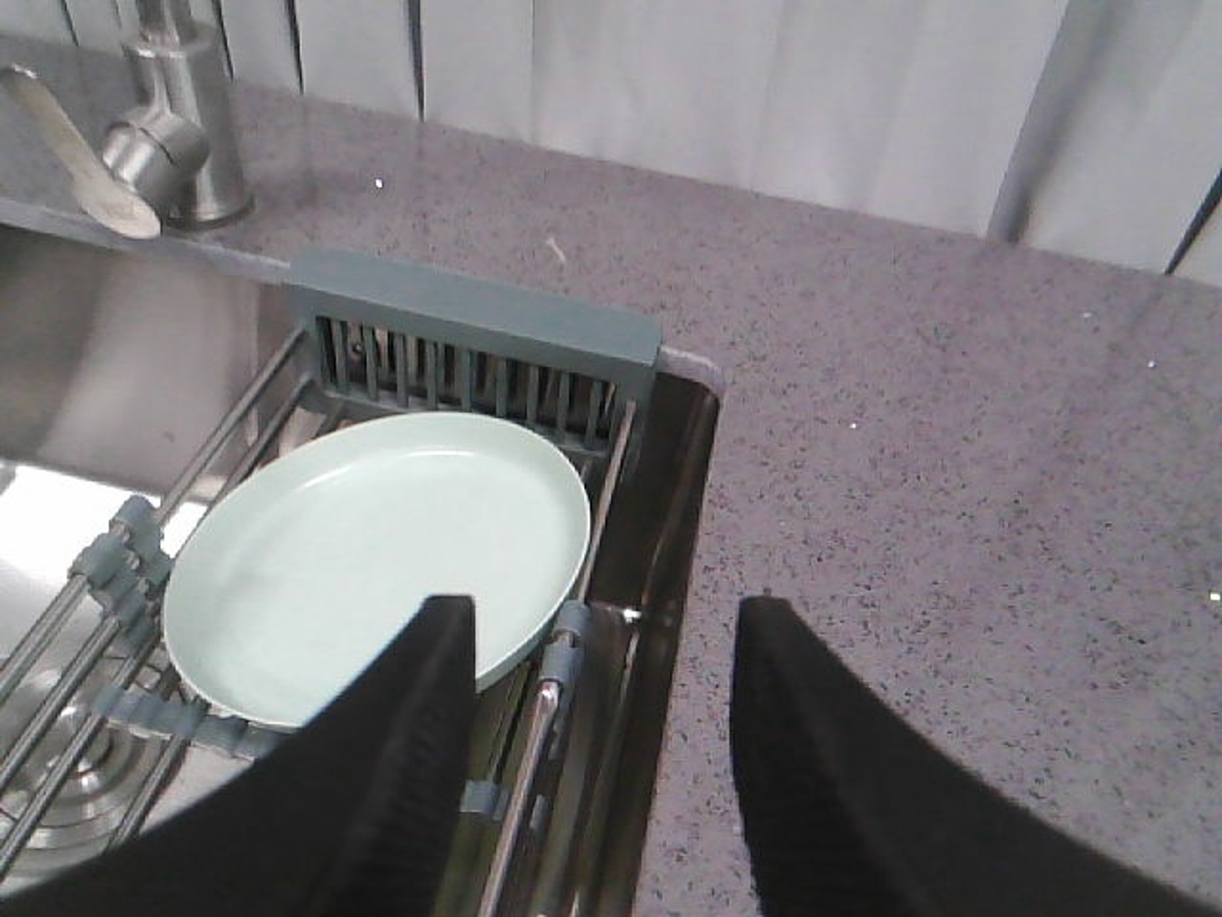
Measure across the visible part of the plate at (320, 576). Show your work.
Real size ≈ 17.8 cm
Endpoints: (165, 608), (589, 521)
Size in pixels = √((589 - 165)² + (608 - 521)²) = 433 px
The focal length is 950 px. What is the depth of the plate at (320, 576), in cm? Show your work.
Depth = focal length · real size / size in pixels = 950 · 17.8 / 433 = 39.1 cm
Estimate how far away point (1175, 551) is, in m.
0.409
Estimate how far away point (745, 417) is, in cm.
44.9
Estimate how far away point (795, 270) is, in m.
0.544
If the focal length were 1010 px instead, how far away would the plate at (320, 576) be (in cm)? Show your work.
Depth = focal length · real size / size in pixels = 1010 · 17.8 / 433 = 41.5 cm
